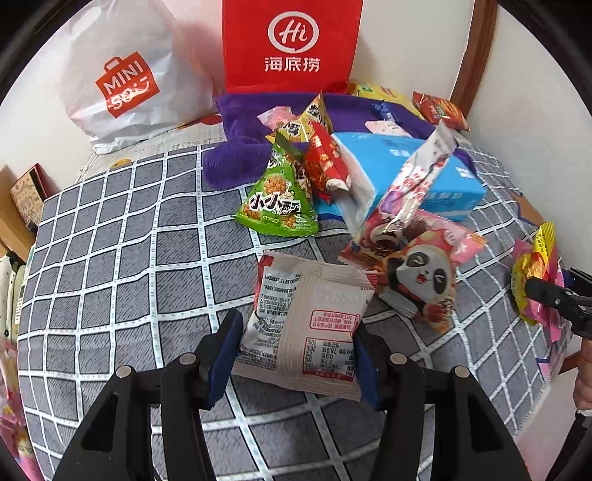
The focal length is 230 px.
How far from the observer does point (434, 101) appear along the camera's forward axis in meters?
0.427

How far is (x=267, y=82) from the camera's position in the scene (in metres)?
0.307

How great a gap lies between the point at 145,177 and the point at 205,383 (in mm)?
246

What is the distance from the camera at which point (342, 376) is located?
90mm

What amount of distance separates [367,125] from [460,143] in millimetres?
260

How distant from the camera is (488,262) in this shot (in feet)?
0.598

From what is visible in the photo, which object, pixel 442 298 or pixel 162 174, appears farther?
pixel 162 174

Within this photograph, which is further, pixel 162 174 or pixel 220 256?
pixel 162 174

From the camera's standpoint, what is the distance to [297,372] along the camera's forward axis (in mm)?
94

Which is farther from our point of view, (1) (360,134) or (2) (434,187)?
(1) (360,134)

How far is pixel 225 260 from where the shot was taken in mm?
166

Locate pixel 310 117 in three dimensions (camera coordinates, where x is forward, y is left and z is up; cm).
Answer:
(22.3, -2.0, 15.8)

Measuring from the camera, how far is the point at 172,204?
0.629ft

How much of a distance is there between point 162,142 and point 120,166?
8.6cm

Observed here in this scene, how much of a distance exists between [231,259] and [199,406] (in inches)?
4.67

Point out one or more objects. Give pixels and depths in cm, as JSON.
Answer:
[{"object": "red packet", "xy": [328, 163], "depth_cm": 14.7}, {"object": "panda snack bag", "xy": [418, 270], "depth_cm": 12.6}, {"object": "white snack packet", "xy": [303, 326], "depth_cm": 9.7}, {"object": "green triangular packet", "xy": [278, 200], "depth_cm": 16.8}, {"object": "blue tissue pack", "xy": [377, 158], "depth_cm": 15.8}]

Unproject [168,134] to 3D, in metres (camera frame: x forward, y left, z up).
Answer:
(0.290, 0.200, 0.199)

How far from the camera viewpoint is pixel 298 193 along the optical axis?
16.1 centimetres
